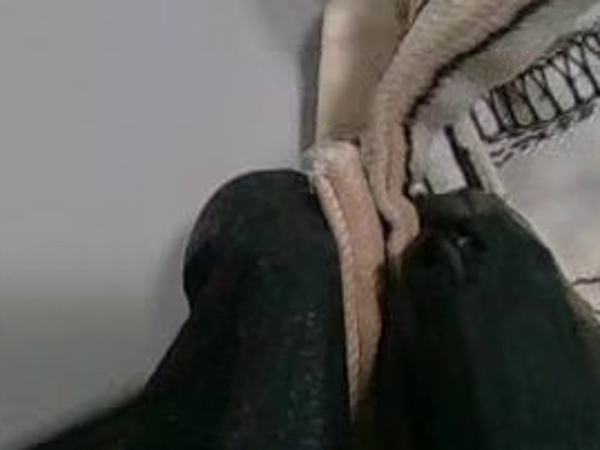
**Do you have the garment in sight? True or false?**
True

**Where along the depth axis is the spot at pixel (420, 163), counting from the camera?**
8.8 centimeters

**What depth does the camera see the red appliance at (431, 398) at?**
Red appliance not visible

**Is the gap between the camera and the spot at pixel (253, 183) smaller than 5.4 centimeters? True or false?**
False

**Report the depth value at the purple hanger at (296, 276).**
Purple hanger not visible

